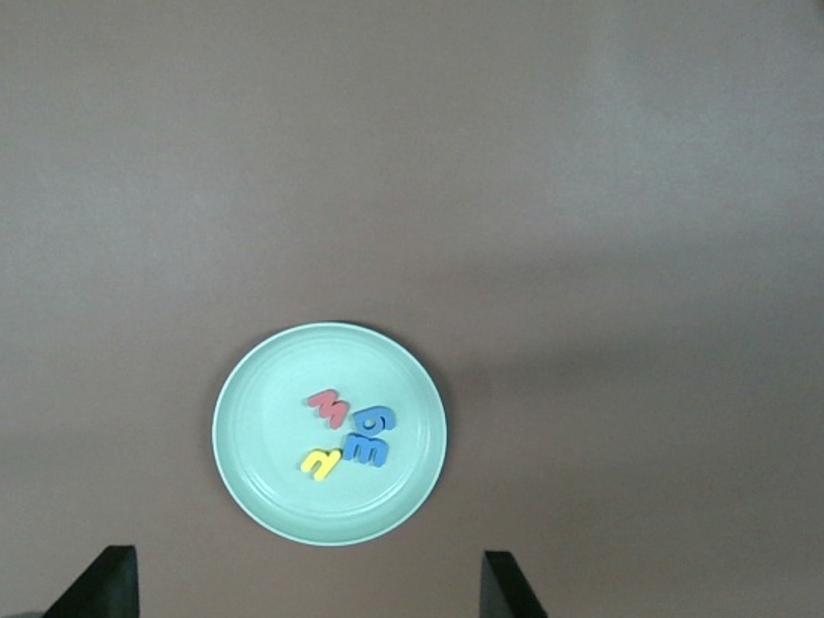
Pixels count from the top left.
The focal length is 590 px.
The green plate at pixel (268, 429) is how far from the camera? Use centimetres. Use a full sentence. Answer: The green plate at pixel (268, 429) has a depth from the camera of 52 centimeters.
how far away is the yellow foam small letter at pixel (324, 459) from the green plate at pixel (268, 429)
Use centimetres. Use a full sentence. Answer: The actual distance between the green plate at pixel (268, 429) and the yellow foam small letter at pixel (324, 459) is close to 6 centimeters.
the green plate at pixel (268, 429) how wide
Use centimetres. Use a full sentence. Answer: The width across the green plate at pixel (268, 429) works out to 20 centimeters.
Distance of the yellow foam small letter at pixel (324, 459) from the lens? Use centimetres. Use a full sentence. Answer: In camera coordinates, the yellow foam small letter at pixel (324, 459) has a depth of 52 centimeters.
